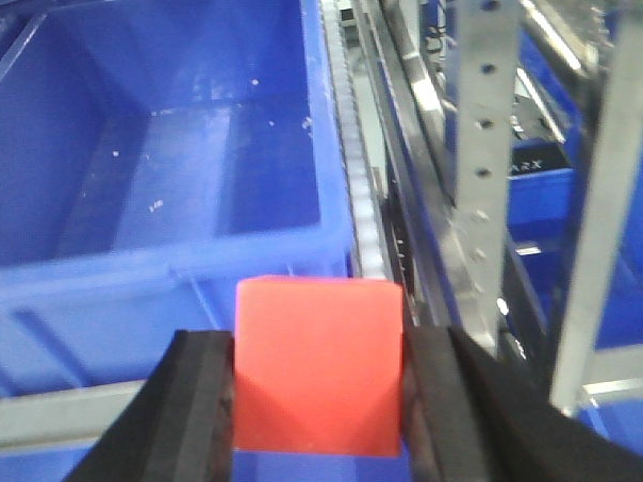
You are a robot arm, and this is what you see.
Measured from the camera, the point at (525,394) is 86 mm away.
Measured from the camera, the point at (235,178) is 638 mm away.
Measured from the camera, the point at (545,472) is 66 mm away.
